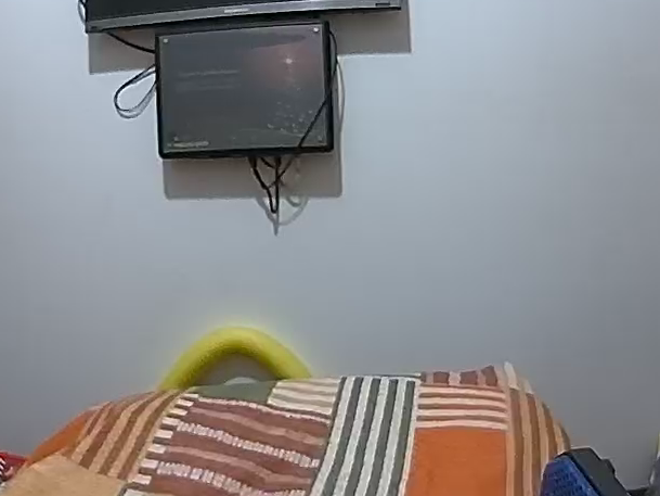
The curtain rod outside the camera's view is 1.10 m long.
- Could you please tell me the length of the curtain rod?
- It is 1.10 m long.
- What depth does the camera see the smaller screen at pixel <245, 88> at?
- about 4.7 ft
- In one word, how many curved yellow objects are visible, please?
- One
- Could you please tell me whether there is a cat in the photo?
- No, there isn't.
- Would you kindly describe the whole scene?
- A pale, plain wall has dark screen-like panels mounted on it, with black cables hanging around them. Below, a patchwork-style fabric with stripes and orange areas covers something in the foreground, and a curved yellow object rises behind it. A blue and black object is partly visible at the lower right.
- Would the smaller screen at pixel <245, 88> go between two walls 3 ft apart?
- yes
